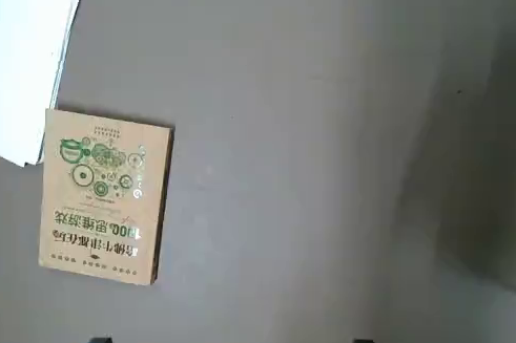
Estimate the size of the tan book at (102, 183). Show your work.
True span: about 22.9 cm
Edge pixels: (91, 275), (110, 119)
Span in pixels = sqrt((110 - 91)^2 + (275 - 119)^2) = 157 px
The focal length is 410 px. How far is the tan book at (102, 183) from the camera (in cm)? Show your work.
Distance = focal length * true span / span in pixels = 410 * 22.9 / 157 = 59.8 cm
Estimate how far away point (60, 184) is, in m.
0.572
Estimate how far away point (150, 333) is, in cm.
62.6
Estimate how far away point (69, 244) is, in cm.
59.1
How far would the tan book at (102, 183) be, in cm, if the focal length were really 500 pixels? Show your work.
Distance = focal length * true span / span in pixels = 500 * 22.9 / 157 = 72.9 cm
